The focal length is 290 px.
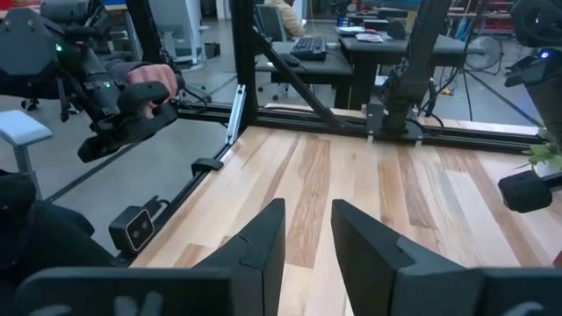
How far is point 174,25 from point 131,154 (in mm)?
1569

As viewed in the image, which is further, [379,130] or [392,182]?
[379,130]

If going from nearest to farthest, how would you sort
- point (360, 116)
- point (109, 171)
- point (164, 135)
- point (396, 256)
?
point (396, 256) < point (360, 116) < point (109, 171) < point (164, 135)

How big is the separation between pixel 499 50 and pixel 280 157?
223.12 inches

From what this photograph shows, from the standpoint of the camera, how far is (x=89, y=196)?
186.1cm

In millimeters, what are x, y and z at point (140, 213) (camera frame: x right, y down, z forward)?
(-187, 71, 374)

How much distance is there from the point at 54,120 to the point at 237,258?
3723mm

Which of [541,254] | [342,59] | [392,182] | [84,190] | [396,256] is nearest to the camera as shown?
[396,256]

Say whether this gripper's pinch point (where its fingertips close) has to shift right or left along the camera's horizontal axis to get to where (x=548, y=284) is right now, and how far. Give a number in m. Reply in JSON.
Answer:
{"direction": "right", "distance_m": 0.023}

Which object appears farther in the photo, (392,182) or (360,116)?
(360,116)

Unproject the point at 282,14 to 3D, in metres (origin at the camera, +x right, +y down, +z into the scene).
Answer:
(0.006, -1.623, 3.167)

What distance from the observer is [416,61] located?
56.1 cm

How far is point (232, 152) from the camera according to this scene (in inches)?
24.67

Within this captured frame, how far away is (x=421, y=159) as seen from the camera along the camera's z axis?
0.604m

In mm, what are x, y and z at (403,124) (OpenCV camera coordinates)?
(283, -83, 662)

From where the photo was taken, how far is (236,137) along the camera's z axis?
0.676 meters

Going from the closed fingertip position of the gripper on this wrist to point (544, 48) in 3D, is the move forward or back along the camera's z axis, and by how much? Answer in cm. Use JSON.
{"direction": "forward", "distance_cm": 17.7}

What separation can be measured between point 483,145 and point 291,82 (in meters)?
0.460

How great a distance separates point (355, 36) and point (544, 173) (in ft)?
2.819

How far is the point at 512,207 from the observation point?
0.329 m

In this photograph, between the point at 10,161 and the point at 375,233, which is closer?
the point at 375,233

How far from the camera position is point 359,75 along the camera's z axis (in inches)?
41.13

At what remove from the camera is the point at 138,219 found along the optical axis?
1.219 ft

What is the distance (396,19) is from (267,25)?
7.541 ft

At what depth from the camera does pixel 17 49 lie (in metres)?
0.328

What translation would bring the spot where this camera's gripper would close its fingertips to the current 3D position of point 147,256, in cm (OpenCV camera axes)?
(-18.9, 11.1, 26.8)

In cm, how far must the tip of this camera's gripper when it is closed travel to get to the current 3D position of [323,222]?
34.3
